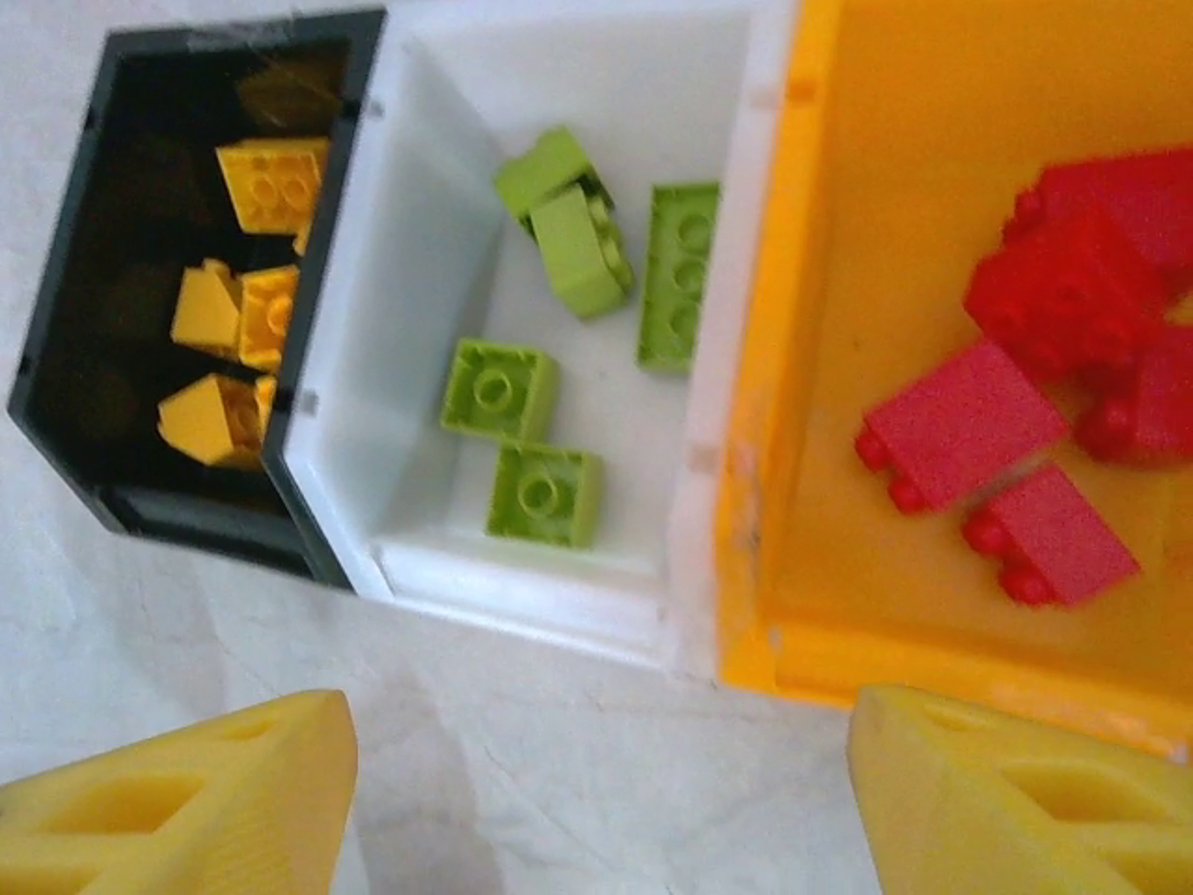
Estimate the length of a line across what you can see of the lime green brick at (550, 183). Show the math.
True size ~ 3.1 cm
Edges: (507, 207), (589, 162)
Size in pixels = sqrt((589 - 507)**2 + (207 - 162)**2) = 94 px
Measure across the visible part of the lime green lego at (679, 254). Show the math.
True size ~ 6.4 cm
Edges: (668, 372), (687, 182)
Size in pixels = sqrt((687 - 668)**2 + (372 - 182)**2) = 191 px
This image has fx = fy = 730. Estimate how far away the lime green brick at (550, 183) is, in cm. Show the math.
Distance from the camera = focal length * true size / size in pixels = 730 * 3.1 / 94 = 24.1 cm
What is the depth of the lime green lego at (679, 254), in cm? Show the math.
Distance from the camera = focal length * true size / size in pixels = 730 * 6.4 / 191 = 24.5 cm
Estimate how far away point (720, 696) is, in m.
0.232
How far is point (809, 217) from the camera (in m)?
0.167
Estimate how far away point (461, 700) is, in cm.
26.1
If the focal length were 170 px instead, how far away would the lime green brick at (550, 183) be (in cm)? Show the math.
Distance from the camera = focal length * true size / size in pixels = 170 * 3.1 / 94 = 5.6 cm
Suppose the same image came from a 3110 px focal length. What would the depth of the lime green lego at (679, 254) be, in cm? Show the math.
Distance from the camera = focal length * true size / size in pixels = 3110 * 6.4 / 191 = 104.2 cm
